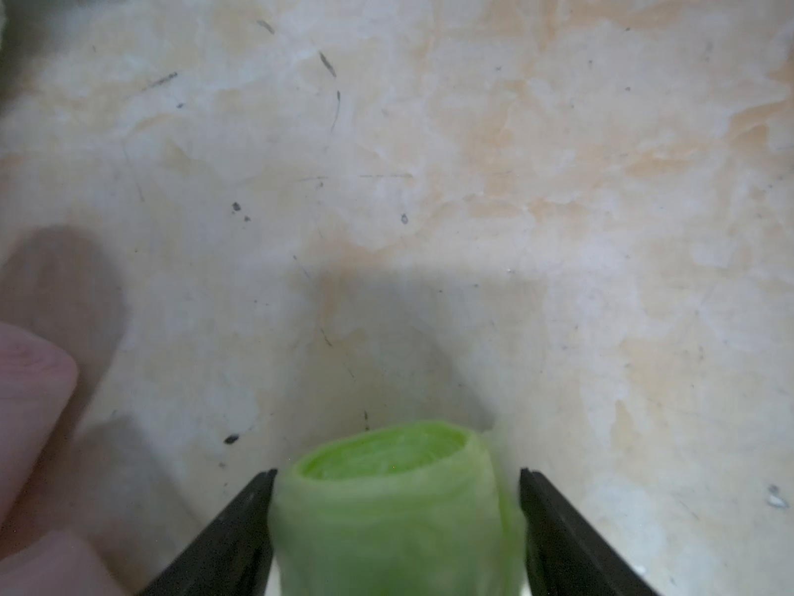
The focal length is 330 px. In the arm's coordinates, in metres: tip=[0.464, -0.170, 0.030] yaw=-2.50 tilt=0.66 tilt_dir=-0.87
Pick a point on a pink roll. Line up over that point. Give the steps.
Pink roll: pixel (28, 379)
Where the gripper would land: (406, 475)
Gap right in the picture ≈ -0.110 m
Gap up in the picture ≈ 0.030 m
Picture right, in the arm's axes = (cos(yaw), sin(yaw)) = (cos(-2.50), sin(-2.50)) = (-0.801, -0.598)
Picture up, in the arm's axes = (-sin(yaw), cos(yaw)) = (0.598, -0.801)
Move = gap right · picture right + gap up · picture up = -0.110 · (-0.801, -0.598) + 0.030 · (0.598, -0.801) = (0.106, 0.042) m
Goal = tip + move = (0.464, -0.170) + (0.106, 0.042) = (0.570, -0.128) m
Distance to move = √(0.106² + 0.042²) = 0.114 m
Lined up to begin with (within 0.02 m)? 0.114 ≥ 0.02, so no
